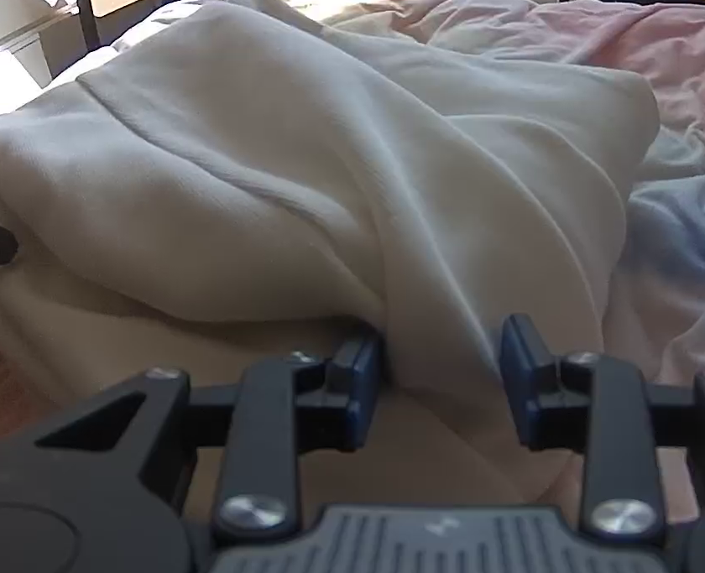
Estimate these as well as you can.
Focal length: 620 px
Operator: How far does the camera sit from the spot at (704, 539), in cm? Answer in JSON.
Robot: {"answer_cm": 5.1}
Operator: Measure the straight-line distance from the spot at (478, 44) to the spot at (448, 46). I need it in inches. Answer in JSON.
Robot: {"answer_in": 1.0}
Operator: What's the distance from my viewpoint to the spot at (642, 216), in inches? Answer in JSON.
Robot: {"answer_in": 11.3}
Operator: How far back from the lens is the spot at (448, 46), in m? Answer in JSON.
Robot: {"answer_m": 0.461}
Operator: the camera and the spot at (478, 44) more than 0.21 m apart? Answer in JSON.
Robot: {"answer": true}
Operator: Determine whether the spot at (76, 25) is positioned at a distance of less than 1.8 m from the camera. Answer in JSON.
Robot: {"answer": true}
